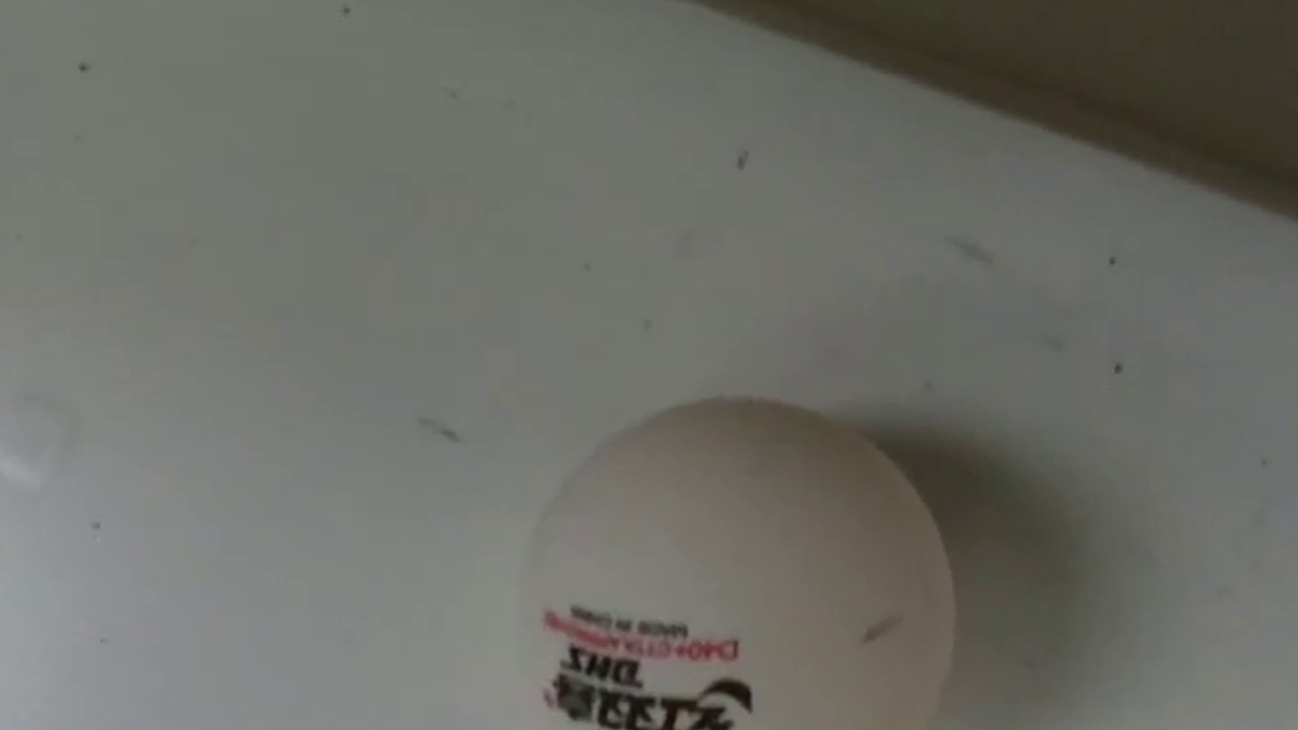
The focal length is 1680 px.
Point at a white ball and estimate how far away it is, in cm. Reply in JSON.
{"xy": [742, 590], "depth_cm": 14.1}
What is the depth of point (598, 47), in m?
0.182
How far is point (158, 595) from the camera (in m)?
0.188
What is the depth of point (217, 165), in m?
0.190
